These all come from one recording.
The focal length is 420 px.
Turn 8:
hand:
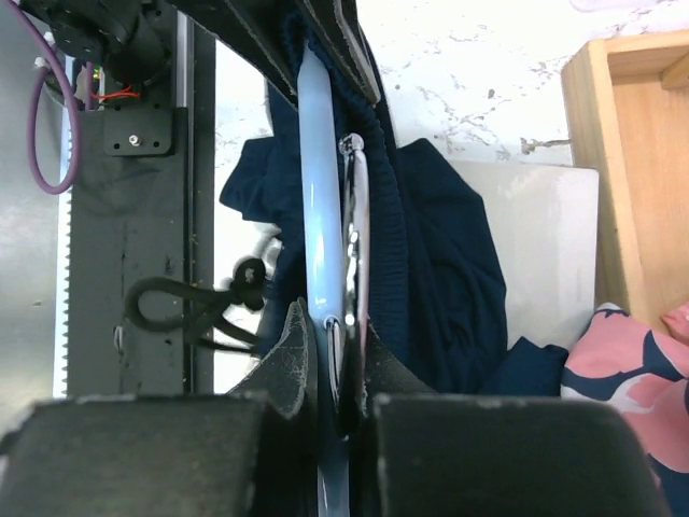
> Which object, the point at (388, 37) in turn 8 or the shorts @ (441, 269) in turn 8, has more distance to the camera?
the point at (388, 37) in turn 8
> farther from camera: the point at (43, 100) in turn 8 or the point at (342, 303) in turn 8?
the point at (43, 100) in turn 8
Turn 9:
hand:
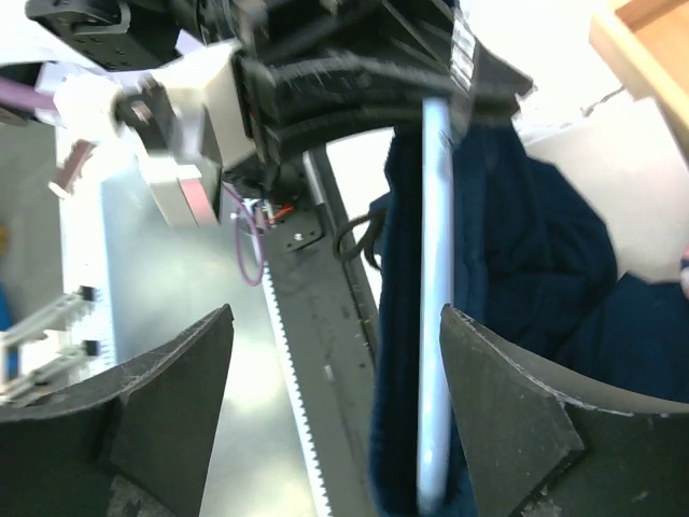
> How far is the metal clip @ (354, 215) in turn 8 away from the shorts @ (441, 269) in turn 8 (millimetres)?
228 mm
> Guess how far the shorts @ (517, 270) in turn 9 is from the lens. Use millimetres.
384 mm
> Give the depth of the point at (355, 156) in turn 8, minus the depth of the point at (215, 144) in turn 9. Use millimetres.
-55 mm
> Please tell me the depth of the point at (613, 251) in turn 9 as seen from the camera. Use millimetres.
390 mm
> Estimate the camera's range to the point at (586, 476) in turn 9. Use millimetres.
62 mm
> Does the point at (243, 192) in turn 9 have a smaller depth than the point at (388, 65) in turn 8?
no
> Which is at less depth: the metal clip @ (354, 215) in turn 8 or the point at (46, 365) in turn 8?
the metal clip @ (354, 215) in turn 8
